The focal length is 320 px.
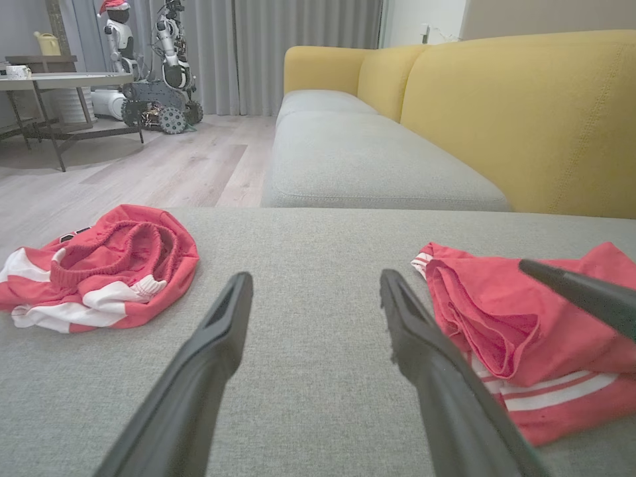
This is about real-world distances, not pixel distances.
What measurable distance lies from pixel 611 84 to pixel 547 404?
0.66 m

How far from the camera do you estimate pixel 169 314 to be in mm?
286

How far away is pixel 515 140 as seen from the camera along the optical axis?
78.7cm

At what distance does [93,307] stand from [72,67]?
321.8 cm

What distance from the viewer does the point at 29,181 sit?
5.203ft

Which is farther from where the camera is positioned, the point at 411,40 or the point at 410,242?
the point at 411,40

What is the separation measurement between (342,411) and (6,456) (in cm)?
21.5

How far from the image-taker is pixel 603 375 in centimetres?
23.3

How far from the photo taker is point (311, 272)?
0.34 metres

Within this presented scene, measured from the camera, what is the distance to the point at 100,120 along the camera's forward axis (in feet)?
9.71

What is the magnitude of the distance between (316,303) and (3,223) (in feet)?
4.97

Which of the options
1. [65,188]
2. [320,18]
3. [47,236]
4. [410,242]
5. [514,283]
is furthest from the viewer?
[320,18]

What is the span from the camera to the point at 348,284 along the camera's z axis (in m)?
0.33

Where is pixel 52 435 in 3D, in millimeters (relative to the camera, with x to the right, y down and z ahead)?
(-172, 127, 194)

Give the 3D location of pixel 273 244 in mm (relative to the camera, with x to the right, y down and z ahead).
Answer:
(-55, 7, 400)

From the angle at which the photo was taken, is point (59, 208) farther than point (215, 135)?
No

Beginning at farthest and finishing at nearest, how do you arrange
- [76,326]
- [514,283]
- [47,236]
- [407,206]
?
[47,236]
[407,206]
[514,283]
[76,326]

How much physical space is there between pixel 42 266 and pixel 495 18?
1.83 m

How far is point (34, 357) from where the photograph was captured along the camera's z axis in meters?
0.24

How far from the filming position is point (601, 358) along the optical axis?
0.755 ft

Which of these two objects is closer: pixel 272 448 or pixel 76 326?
pixel 272 448

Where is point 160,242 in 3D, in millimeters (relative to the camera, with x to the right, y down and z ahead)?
(-158, 4, 322)

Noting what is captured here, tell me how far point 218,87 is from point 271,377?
379.3 centimetres
